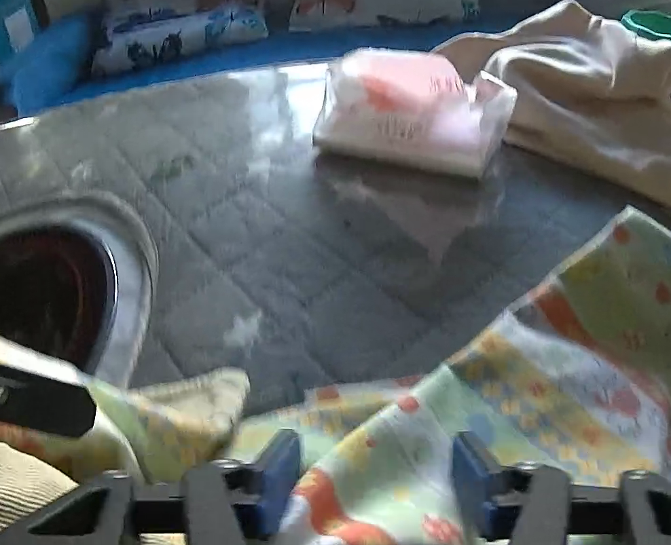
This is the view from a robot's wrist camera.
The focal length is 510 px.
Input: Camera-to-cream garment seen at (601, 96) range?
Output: 12.6 inches
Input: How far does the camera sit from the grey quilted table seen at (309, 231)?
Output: 11.6 inches
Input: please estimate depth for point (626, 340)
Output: 7.5 inches
